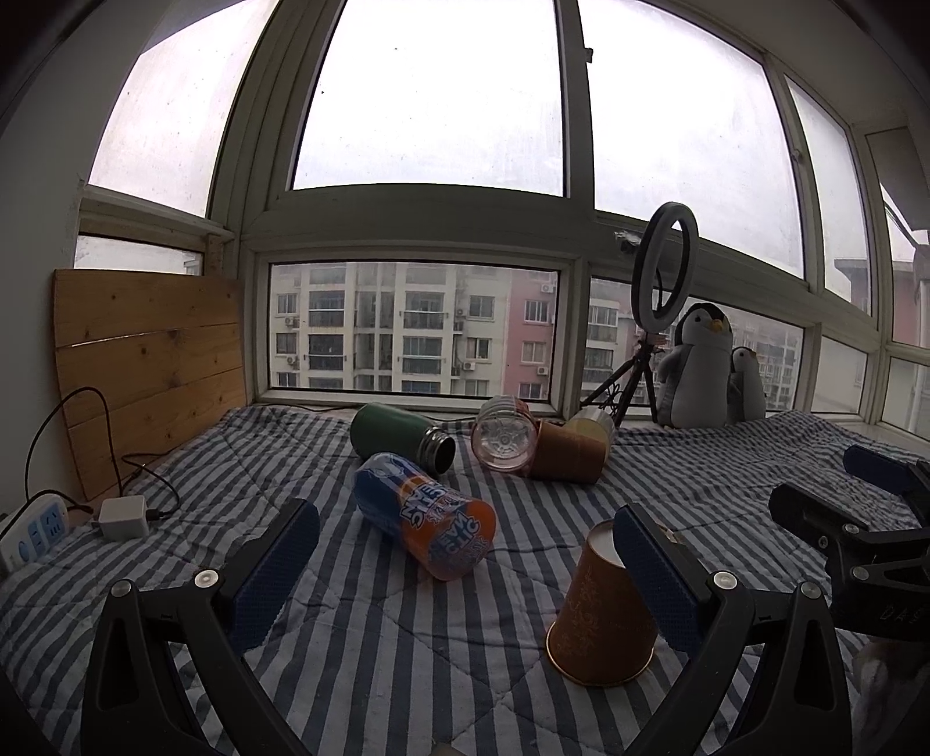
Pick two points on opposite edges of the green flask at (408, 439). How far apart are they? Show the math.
Actual size ≈ 13.6 cm
Edge pixels: (350, 426), (455, 450)
Size in pixels = √((455 − 350)² + (450 − 426)²) = 108 px
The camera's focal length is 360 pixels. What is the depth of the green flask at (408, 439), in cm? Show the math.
Depth = focal length × actual size ÷ size in pixels = 360 × 13.6 ÷ 108 = 45.3 cm
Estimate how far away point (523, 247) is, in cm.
65.1
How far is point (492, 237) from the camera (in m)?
0.644
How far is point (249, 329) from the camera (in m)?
0.661
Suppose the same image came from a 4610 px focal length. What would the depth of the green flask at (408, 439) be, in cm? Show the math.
Depth = focal length × actual size ÷ size in pixels = 4610 × 13.6 ÷ 108 = 580.5 cm
